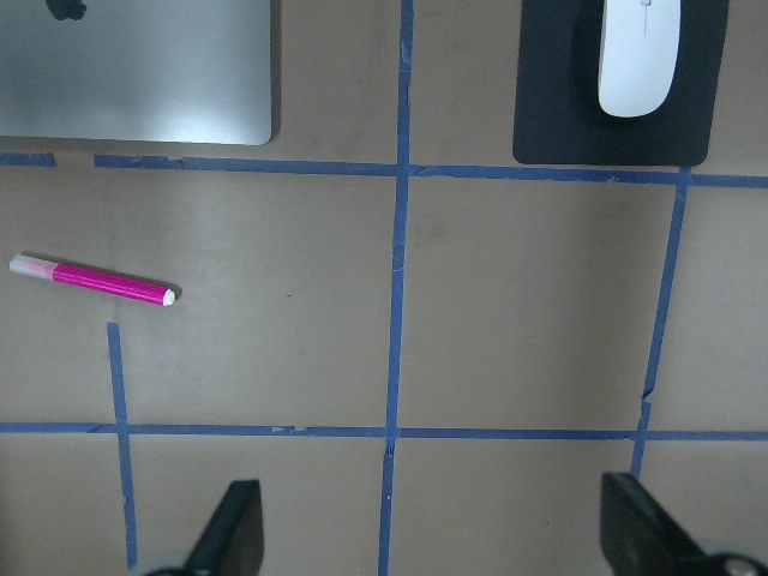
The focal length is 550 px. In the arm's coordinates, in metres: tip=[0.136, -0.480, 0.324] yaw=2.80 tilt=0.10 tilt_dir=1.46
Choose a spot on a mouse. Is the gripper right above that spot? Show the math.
Mouse: at (641, 29)
Where the gripper would land: (392, 284)
Error right in the image ≈ 0.190 m
Error up in the image ≈ 0.199 m
Image right, in the arm's axes = (cos(yaw), sin(yaw)) = (cos(2.80), sin(2.80)) = (-0.942, 0.335)
Image up, in the arm's axes = (-sin(yaw), cos(yaw)) = (-0.335, -0.942)
Move = error right × image right + error up × image up = 0.190 × (-0.942, 0.335) + 0.199 × (-0.335, -0.942) = (-0.246, -0.124) m
Goal = tip + move = (0.136, -0.480) + (-0.246, -0.124) = (-0.110, -0.604) m
Distance to move = √((-0.246)² + (-0.124)²) = 0.275 m
Lined up (within 0.02 m)? 0.275 ≥ 0.02, so no
